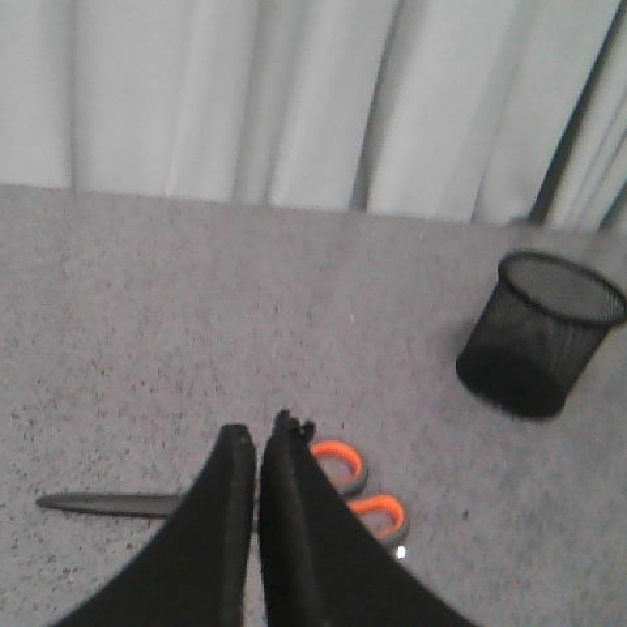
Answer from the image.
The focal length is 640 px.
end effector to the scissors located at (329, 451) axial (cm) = 24.2
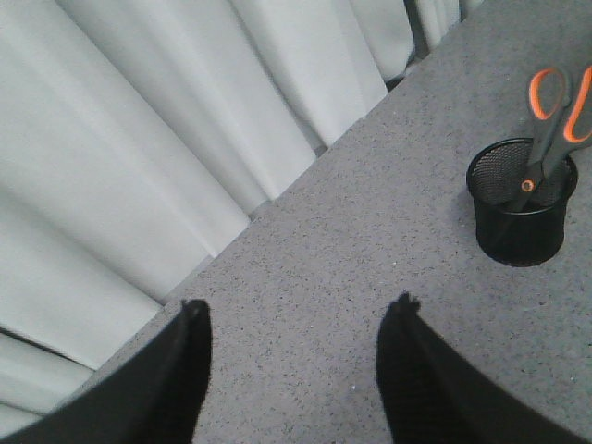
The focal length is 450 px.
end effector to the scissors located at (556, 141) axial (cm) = 29.1
